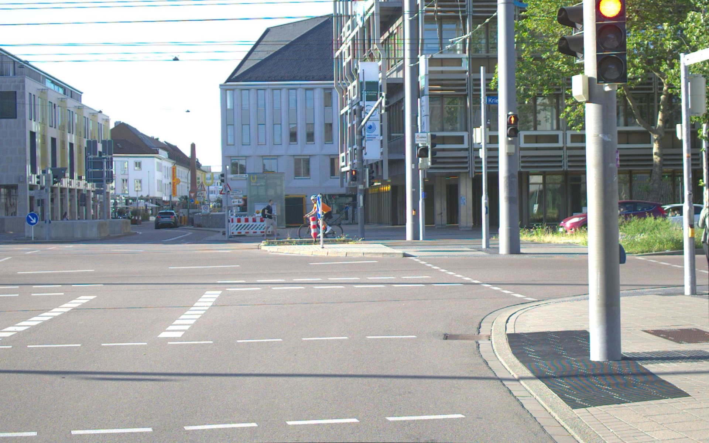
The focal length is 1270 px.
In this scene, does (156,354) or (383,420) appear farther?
(156,354)

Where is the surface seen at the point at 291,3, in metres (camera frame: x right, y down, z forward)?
(-1.65, -5.77, 34.33)

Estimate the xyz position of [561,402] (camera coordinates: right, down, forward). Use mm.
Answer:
(1547, 1367, 9361)

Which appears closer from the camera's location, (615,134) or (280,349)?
(280,349)

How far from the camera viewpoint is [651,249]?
29.7 m

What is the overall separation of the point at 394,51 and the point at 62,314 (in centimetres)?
5169

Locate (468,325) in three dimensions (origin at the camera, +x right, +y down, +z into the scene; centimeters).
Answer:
(137, 126, 1484)

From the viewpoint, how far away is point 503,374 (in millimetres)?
10977

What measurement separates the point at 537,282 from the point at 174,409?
1357 cm

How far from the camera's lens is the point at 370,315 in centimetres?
1616

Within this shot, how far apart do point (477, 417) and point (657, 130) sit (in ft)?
201

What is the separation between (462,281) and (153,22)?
17716 millimetres

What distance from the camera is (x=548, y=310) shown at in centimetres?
1678

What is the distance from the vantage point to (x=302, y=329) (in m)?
14.4

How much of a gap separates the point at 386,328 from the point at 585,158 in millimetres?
54359

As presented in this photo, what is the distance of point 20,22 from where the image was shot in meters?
36.3

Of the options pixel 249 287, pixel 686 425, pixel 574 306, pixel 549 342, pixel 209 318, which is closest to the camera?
pixel 686 425

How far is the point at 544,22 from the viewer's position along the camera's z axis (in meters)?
58.2

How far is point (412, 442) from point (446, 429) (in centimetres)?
43

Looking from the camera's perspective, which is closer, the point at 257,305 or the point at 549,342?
the point at 549,342

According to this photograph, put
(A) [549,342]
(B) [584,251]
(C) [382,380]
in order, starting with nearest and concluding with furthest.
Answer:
(C) [382,380] → (A) [549,342] → (B) [584,251]

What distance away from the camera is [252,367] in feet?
37.2

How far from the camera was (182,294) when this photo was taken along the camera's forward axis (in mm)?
19692
